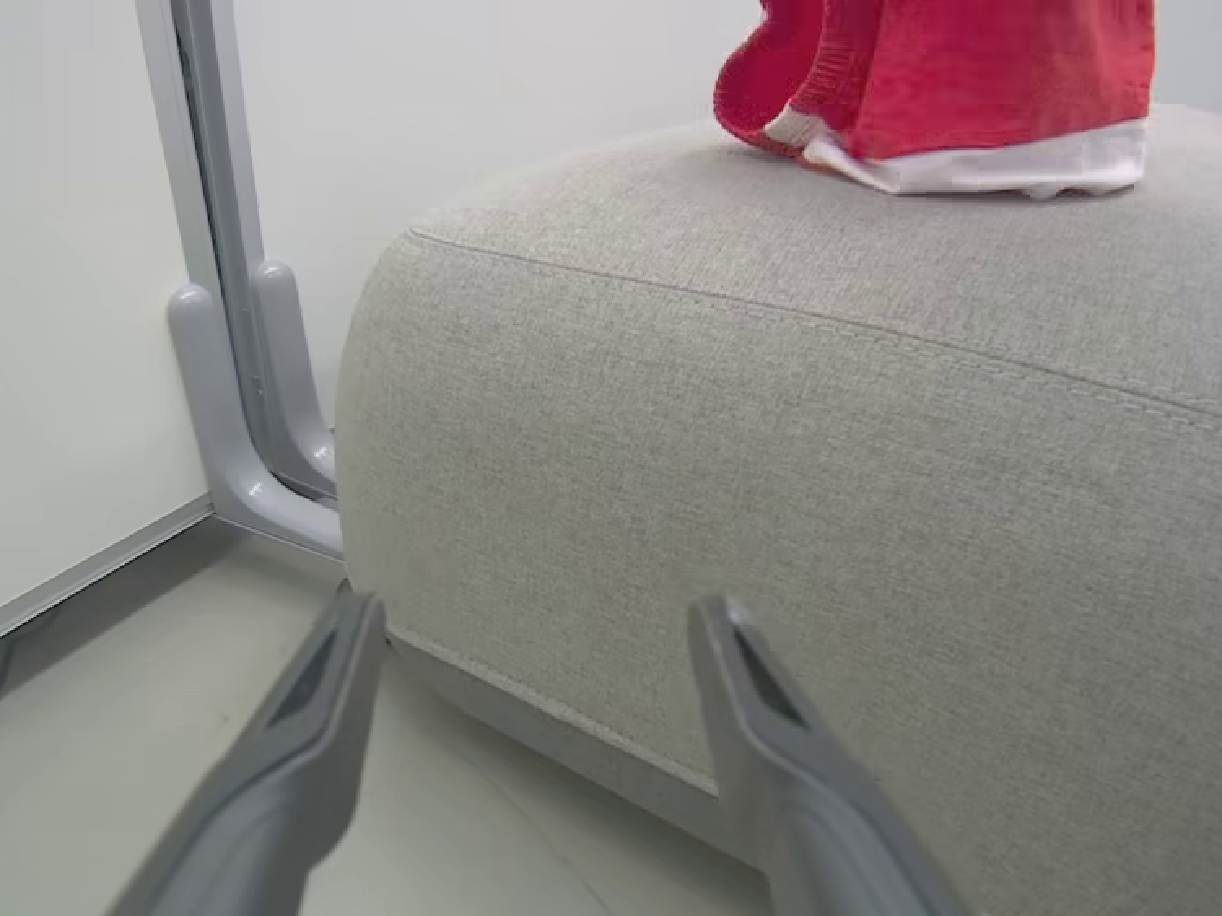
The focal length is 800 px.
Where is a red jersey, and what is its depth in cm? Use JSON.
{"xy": [952, 82], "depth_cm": 31.0}
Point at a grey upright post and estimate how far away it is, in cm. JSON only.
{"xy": [235, 375], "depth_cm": 62.7}
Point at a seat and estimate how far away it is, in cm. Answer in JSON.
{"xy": [985, 539], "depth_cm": 25.9}
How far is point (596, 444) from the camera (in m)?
0.33
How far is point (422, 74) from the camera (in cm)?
68.9
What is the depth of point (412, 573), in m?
0.43
